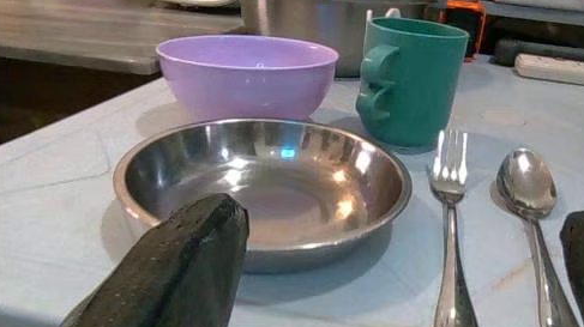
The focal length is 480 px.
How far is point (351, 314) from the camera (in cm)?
21.4
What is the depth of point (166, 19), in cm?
83.1
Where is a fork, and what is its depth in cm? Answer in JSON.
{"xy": [456, 326], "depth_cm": 21.2}
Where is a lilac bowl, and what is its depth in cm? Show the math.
Position in the image: (224, 74)
Endpoints: (166, 78), (333, 76)
Apparent span = sqrt((333 - 166)**2 + (78 - 76)**2) = 167 px
Real span ~ 12.3 cm
Depth = focal length * real span / apparent span = 480 * 12.3 / 167 = 35.4 cm
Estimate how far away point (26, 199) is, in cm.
27.3
